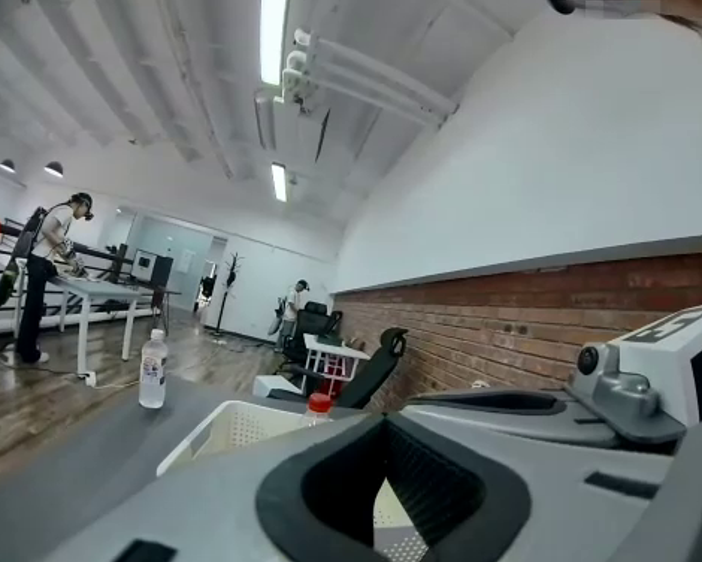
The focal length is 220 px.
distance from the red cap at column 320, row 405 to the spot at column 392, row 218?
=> roughly 2.09 m
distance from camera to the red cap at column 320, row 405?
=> Somewhere near 0.30 m.
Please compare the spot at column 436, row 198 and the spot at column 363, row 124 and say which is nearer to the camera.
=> That would be the spot at column 436, row 198.
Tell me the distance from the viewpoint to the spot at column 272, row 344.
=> Estimated at 4.83 m.
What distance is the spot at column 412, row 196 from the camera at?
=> 1.82 m or so.
